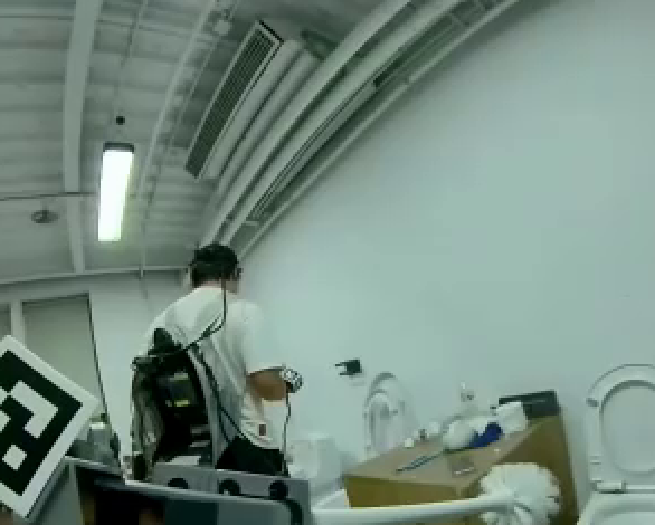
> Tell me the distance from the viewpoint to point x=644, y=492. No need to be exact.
0.56 meters
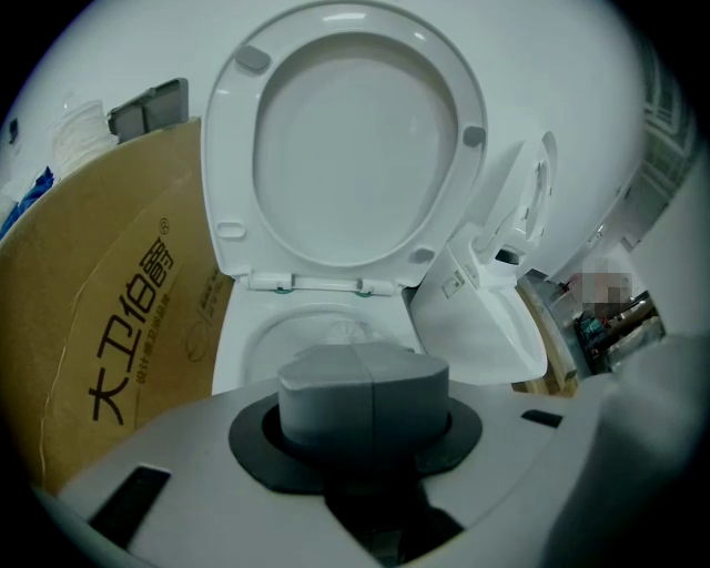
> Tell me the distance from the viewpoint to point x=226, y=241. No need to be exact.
0.19 meters
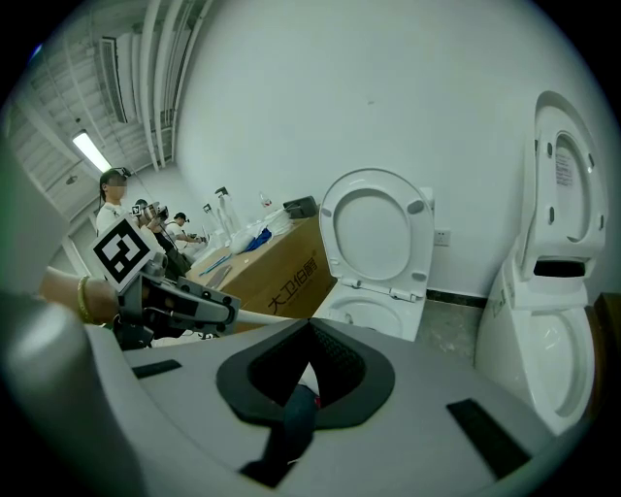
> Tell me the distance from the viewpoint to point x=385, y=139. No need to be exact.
0.45 meters
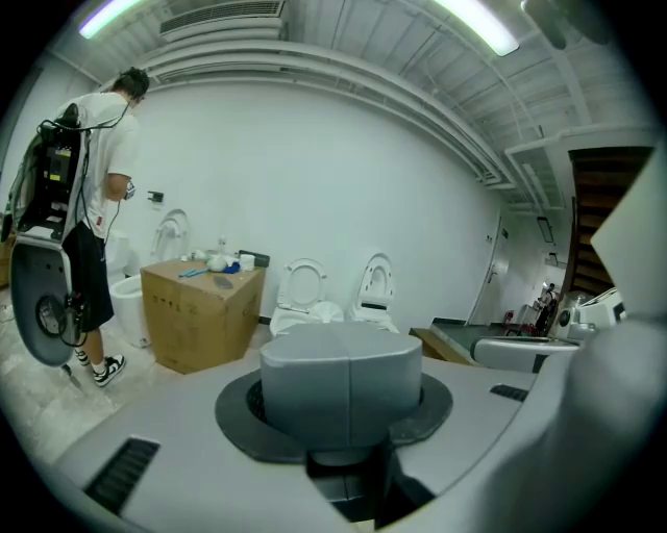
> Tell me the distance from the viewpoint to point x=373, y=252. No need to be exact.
1.54 meters
